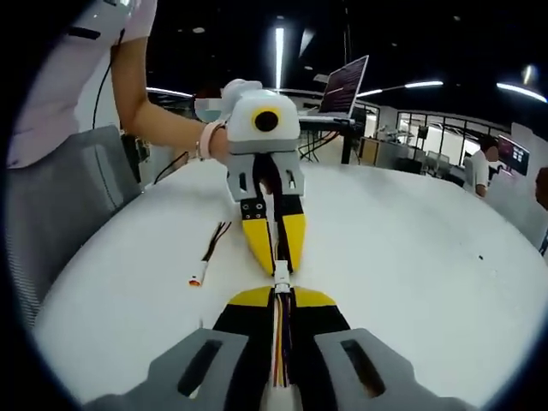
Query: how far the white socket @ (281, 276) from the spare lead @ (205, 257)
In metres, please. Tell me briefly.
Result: approx 0.076 m
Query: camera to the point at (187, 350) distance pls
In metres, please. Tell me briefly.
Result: Maybe 0.043 m.
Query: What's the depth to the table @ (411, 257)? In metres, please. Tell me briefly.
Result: Around 0.164 m.
